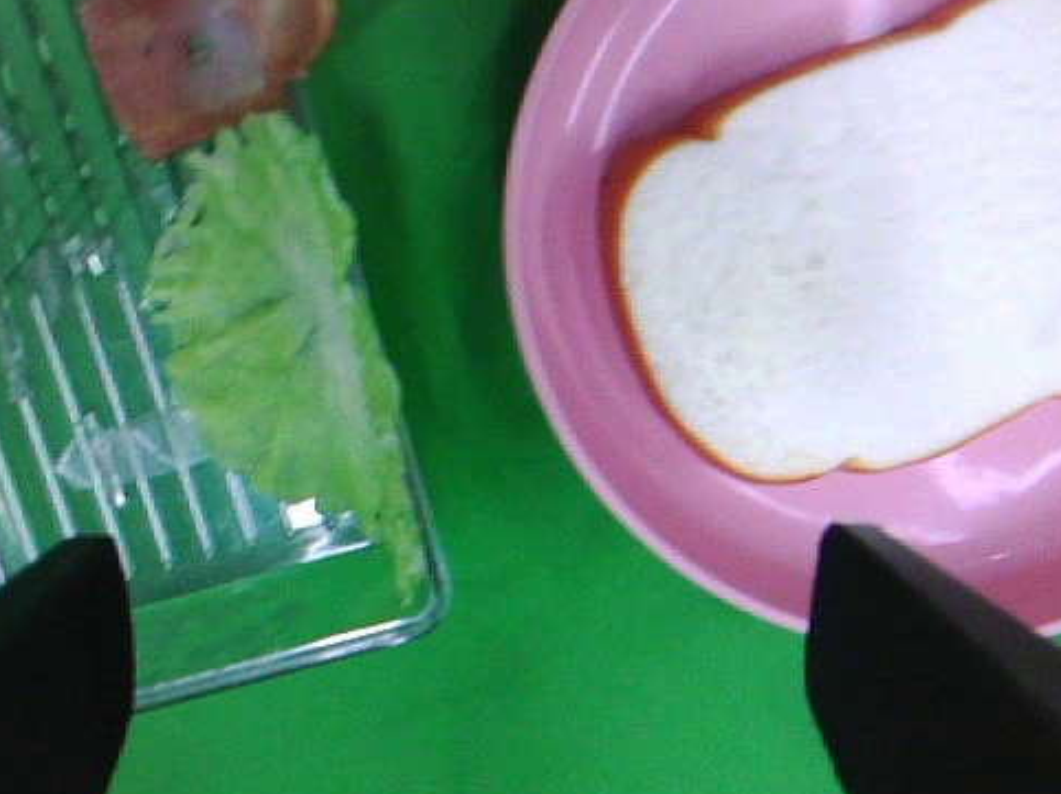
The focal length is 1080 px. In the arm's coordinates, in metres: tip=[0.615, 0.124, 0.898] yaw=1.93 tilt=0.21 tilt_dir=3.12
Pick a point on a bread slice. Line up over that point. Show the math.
Bread slice: at (890, 247)
Where the gripper would land: (404, 338)
Gap right in the picture ~ 0.114 m
Gap up in the picture ~ 0.028 m
Picture right, in the arm's axes = (cos(yaw), sin(yaw)) = (cos(1.93), sin(1.93)) = (-0.352, 0.936)
Picture up, in the arm's axes = (-sin(yaw), cos(yaw)) = (-0.936, -0.352)
Move = gap right * picture right + gap up * picture up = 0.114 * (-0.352, 0.936) + 0.028 * (-0.936, -0.352) = (-0.066, 0.097) m
Goal = tip + move = (0.615, 0.124) + (-0.066, 0.097) = (0.549, 0.221) m
Length of the move = sqrt((-0.066)**2 + 0.097**2) = 0.117 m
Lined up already (within 0.02 m)? 0.117 >= 0.02, so no
